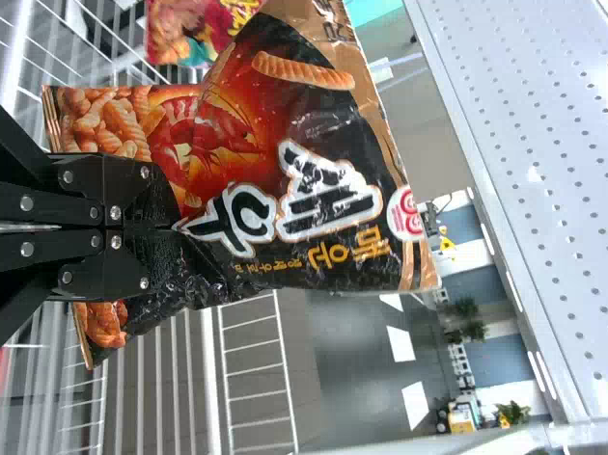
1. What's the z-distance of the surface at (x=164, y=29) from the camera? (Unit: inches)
About 21.0 inches
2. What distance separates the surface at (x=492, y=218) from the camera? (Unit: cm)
About 36.4 centimeters
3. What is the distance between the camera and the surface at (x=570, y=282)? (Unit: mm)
About 322 millimeters
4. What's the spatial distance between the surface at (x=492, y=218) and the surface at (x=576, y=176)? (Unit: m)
About 0.083 meters
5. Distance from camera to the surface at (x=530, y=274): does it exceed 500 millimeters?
No
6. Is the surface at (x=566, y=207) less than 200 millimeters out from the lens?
No
